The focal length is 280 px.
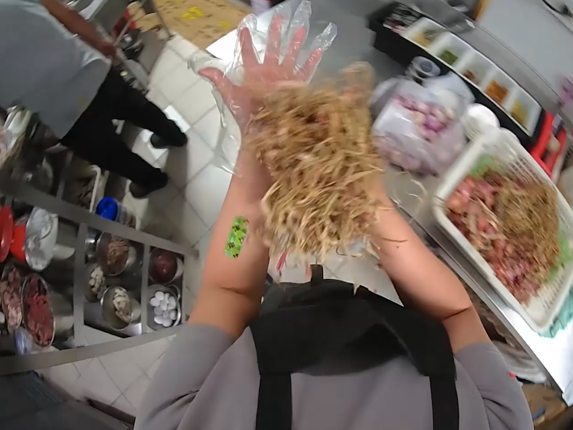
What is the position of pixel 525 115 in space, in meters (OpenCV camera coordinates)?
(0.567, -0.244, 0.444)

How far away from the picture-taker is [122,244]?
85.4cm

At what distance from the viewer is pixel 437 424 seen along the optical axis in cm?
14.8

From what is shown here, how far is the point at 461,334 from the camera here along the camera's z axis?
0.26m

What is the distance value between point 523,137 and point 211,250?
2.093 feet

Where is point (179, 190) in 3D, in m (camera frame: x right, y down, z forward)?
(-0.601, -0.134, 1.458)

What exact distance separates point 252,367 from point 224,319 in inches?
3.25

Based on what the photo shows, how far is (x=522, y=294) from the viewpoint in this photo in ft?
1.19

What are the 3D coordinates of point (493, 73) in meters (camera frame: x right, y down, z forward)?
(0.486, -0.344, 0.457)

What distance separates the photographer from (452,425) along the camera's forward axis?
5.67 inches

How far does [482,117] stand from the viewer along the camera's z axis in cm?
44.8

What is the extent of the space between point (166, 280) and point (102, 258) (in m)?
0.38

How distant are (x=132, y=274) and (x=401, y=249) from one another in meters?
0.94

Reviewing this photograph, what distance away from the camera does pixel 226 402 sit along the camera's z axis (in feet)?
0.58

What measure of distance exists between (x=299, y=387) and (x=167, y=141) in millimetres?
1563

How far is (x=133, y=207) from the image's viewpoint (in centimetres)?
145.3

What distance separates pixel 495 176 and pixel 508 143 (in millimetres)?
73

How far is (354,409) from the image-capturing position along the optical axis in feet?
0.59
